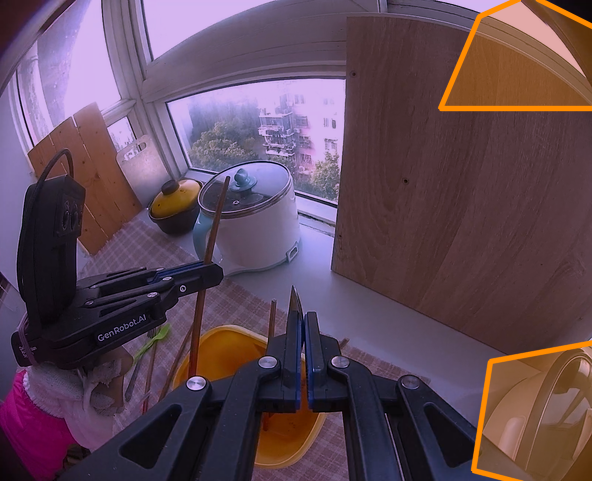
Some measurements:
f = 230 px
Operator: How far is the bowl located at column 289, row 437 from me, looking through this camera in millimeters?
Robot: 239 millimetres
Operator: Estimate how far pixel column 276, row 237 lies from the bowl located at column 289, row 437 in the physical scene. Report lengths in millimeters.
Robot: 316 millimetres
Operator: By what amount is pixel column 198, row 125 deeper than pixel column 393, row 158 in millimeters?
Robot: 321 millimetres
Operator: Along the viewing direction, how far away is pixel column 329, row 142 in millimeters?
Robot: 401 millimetres
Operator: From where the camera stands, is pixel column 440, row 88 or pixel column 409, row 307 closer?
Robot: pixel column 440, row 88
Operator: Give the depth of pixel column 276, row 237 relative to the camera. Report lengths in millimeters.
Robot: 387 millimetres
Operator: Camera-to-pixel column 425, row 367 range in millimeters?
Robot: 282 millimetres
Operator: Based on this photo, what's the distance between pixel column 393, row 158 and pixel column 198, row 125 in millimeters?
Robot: 595 millimetres
